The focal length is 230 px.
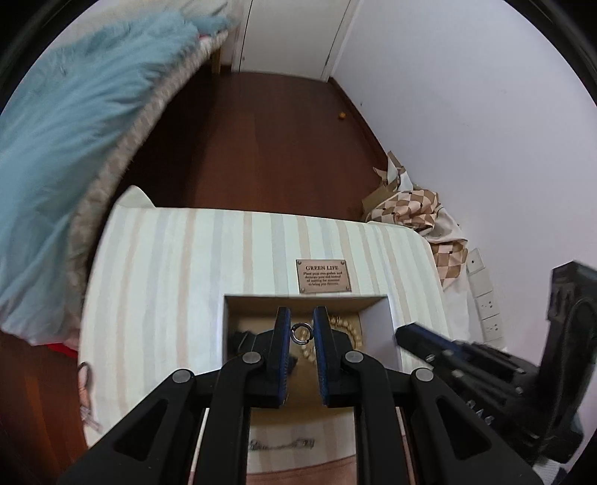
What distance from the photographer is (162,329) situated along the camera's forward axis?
22.4 centimetres

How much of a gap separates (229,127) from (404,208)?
3.297 ft

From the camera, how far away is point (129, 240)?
259mm

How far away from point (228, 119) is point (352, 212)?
892 mm

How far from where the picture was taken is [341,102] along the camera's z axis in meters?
1.60

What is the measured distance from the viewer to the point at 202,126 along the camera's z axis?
105.8 centimetres

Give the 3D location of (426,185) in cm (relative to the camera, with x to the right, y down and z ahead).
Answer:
(58.9, -31.5, 91.3)

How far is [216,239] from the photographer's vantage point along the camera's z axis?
29.5 centimetres

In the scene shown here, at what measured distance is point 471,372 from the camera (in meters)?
0.10

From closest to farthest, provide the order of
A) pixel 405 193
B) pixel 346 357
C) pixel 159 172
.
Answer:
pixel 346 357, pixel 405 193, pixel 159 172

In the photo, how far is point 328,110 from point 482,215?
4.286ft

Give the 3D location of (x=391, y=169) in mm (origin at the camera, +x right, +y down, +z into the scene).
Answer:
(382, -346, 855)

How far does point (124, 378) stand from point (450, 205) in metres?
1.09

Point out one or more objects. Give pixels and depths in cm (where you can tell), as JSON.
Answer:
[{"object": "open cardboard box", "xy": [377, 321], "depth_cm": 25.1}, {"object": "striped tabletop", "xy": [168, 268], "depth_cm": 25.9}, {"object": "brown wooden floor", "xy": [261, 141], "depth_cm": 109.0}, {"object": "silver chain", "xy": [284, 444]}, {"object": "small silver ring", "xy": [300, 333]}, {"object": "bed", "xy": [75, 112]}]

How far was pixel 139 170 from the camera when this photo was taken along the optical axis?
826 millimetres

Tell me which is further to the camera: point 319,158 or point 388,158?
point 319,158

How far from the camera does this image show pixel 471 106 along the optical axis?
570 mm

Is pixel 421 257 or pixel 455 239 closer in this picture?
pixel 421 257
